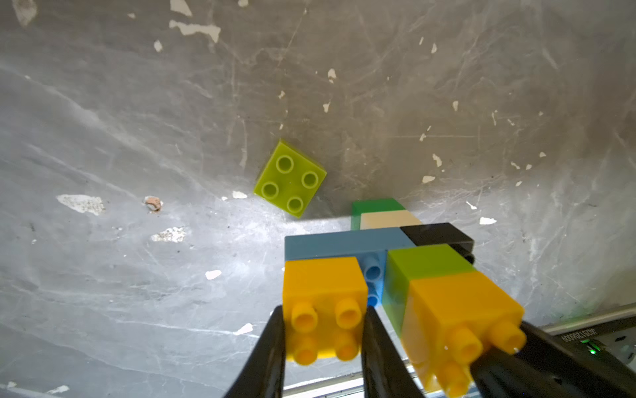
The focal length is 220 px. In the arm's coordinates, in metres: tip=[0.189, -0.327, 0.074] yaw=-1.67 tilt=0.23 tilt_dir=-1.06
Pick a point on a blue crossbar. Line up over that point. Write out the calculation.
Blue crossbar: pixel (337, 243)
Where the gripper would land: (319, 320)
Gap right in the picture ~ 0.012 m
Gap up in the picture ~ 0.022 m
Picture right, in the arm's axes = (cos(yaw), sin(yaw)) = (cos(-1.67), sin(-1.67)) = (-0.099, -0.995)
Picture up, in the arm's axes = (-sin(yaw), cos(yaw)) = (0.995, -0.099)
Move = gap right * picture right + gap up * picture up = 0.012 * (-0.099, -0.995) + 0.022 * (0.995, -0.099) = (0.021, -0.014) m
Goal = tip + move = (0.189, -0.327) + (0.021, -0.014) = (0.210, -0.341) m
Distance to move = sqrt(0.021**2 + (-0.014)**2) = 0.025 m
Lined up before moving (within 0.02 m)? 0.025 >= 0.02, so no
